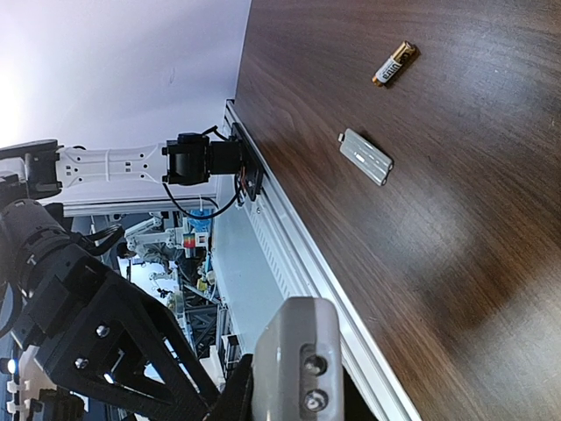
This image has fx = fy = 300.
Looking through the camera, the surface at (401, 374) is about 20.3 cm away.
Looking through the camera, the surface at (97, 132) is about 60.5 cm away.
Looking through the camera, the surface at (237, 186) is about 59.6 cm away.
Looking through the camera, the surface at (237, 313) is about 70.7 cm away.
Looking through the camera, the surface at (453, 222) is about 16.3 cm away.
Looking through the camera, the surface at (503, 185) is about 12.9 cm away.
